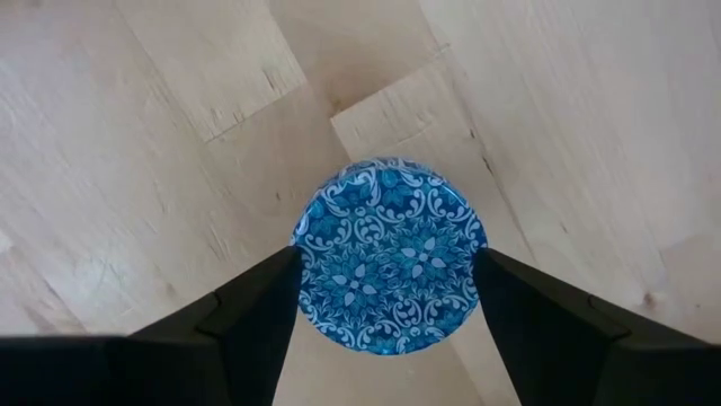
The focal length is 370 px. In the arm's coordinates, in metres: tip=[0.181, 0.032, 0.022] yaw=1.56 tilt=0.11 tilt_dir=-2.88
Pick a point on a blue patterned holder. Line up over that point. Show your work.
Blue patterned holder: pixel (390, 258)
Spot straight below the gripper: (394, 263)
Error right in the picture ≈ -0.001 m
Error up in the picture ≈ 0.003 m
Picture right, in the arm's axes = (cos(yaw), sin(yaw)) = (cos(1.56), sin(1.56)) = (0.011, 1.000)
Picture up, in the arm's axes = (-sin(yaw), cos(yaw)) = (-1.000, 0.011)
Move = error right · picture right + error up · picture up = -0.001 · (0.011, 1.000) + 0.003 · (-1.000, 0.011) = (-0.003, -0.001) m
Goal = tip + move = (0.181, 0.032) + (-0.003, -0.001) = (0.178, 0.031) m
Length of the move = √((-0.003)² + (-0.001)²) = 0.003 m
Lined up already (within 0.02 m)? 0.003 < 0.02, so yes
